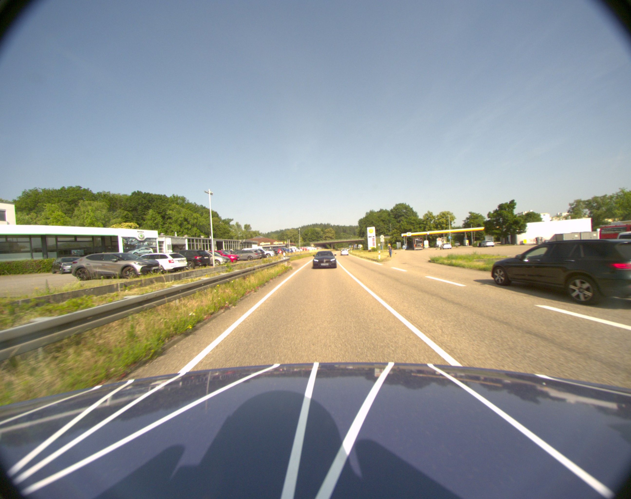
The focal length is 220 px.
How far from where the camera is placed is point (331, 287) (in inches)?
380

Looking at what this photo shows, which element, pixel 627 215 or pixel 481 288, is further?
pixel 627 215

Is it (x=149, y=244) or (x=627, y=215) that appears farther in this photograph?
(x=627, y=215)

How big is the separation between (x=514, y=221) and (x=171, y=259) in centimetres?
5993

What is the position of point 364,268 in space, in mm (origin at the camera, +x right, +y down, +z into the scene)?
(3871, 1347, 17993)

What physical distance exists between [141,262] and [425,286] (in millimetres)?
15830

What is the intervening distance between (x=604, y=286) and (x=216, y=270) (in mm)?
18818

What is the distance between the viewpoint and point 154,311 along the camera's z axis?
4258 millimetres

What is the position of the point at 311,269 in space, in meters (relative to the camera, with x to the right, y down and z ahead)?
(-0.41, 1.45, 18.06)

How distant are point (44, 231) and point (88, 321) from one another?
30.9m

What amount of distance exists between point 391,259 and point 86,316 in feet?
93.7

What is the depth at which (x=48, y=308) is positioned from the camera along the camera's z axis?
7.27 metres

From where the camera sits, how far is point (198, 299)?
566cm

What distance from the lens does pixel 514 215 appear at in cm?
4674

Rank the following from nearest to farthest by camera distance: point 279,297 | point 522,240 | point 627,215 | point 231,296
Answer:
point 231,296
point 279,297
point 522,240
point 627,215

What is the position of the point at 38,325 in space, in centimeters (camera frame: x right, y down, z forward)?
(-397, 104, 317)

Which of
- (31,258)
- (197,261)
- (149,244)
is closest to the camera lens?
(197,261)

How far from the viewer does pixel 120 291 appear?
31.6ft

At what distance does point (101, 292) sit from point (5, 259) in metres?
25.8

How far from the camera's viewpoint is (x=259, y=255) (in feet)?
95.4

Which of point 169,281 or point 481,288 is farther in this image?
point 169,281

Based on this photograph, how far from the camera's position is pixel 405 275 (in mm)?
13087

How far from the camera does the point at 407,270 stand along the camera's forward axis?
1631 cm
